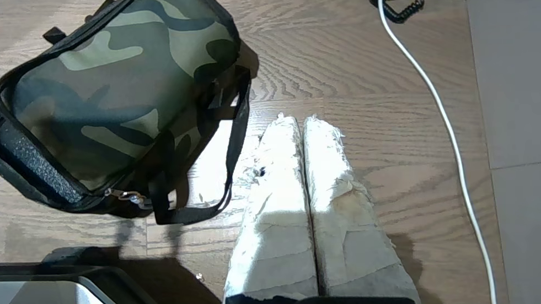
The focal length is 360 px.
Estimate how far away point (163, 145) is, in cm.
52.6
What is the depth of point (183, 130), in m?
0.55
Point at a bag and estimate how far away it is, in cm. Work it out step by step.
Position in the image: (124, 82)
Endpoints: (14, 68), (249, 111)
Apparent size = sqrt((249 - 14)**2 + (111 - 68)**2) = 239 px
Real size ~ 34.9 cm
Distance from the camera = focal length * real size / apparent size = 360 * 34.9 / 239 = 52.6 cm
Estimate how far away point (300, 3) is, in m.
0.67
